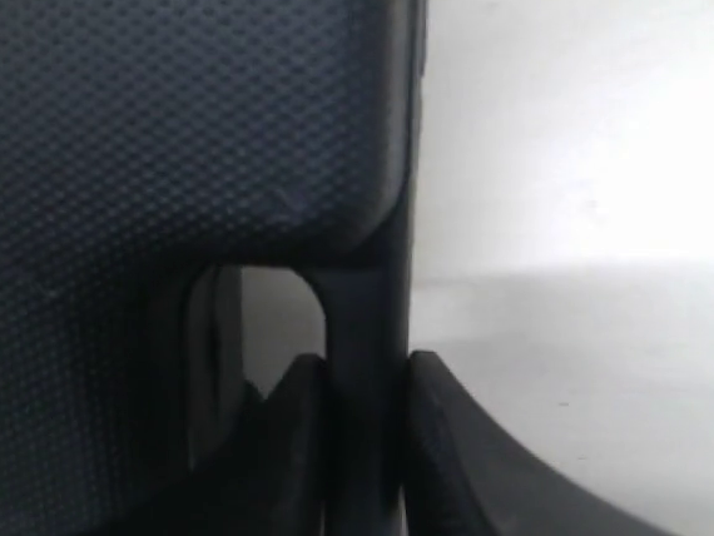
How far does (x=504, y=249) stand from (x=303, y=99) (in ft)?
0.36

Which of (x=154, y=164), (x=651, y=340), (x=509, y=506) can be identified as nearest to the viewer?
(x=509, y=506)

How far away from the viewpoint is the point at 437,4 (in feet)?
0.61

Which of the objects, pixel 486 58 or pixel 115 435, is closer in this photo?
pixel 115 435

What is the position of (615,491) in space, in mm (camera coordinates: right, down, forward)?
(71, 61, 173)

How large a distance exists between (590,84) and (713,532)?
4.86 inches

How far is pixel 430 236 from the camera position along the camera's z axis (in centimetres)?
18.9

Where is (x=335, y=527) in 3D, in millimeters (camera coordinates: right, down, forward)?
(-4, 47, 113)

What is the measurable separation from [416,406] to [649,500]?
4.15 inches

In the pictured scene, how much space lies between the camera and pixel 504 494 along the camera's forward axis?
0.228 feet

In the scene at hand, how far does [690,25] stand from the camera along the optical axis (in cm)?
16.5

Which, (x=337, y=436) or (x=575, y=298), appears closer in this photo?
(x=337, y=436)

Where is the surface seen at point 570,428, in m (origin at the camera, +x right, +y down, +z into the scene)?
(0.060, 0.045, 0.176)

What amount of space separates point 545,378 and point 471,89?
0.286 feet

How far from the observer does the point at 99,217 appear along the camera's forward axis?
92 mm

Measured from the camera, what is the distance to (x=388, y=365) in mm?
109

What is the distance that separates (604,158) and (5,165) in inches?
5.75

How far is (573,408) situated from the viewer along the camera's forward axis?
6.93 inches

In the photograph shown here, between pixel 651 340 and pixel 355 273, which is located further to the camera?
pixel 651 340

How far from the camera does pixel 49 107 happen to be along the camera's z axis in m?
0.09

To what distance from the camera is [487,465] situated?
0.252 ft

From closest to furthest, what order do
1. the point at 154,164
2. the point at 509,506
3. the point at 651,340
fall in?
the point at 509,506 → the point at 154,164 → the point at 651,340

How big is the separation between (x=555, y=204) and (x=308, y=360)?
9.8 cm
